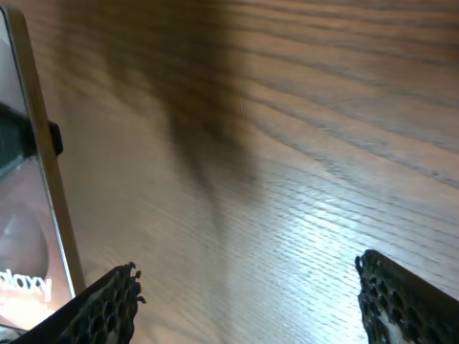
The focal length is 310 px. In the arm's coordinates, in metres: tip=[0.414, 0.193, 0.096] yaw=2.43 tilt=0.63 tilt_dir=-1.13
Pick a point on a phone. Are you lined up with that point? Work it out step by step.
Phone: at (15, 220)
Spot straight below the gripper: (337, 202)
Error right in the picture ≈ -0.124 m
Error up in the picture ≈ -0.003 m
Picture right, in the arm's axes = (cos(yaw), sin(yaw)) = (cos(2.43), sin(2.43)) = (-0.757, 0.653)
Picture up, in the arm's axes = (-sin(yaw), cos(yaw)) = (-0.653, -0.757)
Move = error right · picture right + error up · picture up = -0.124 · (-0.757, 0.653) + (-0.003) · (-0.653, -0.757) = (0.096, -0.079) m
Target = tip + move = (0.414, 0.193) + (0.096, -0.079) = (0.510, 0.114) m
Distance to move = √(0.096² + (-0.079)²) = 0.124 m
Lined up (within 0.02 m)? 0.124 ≥ 0.02, so no
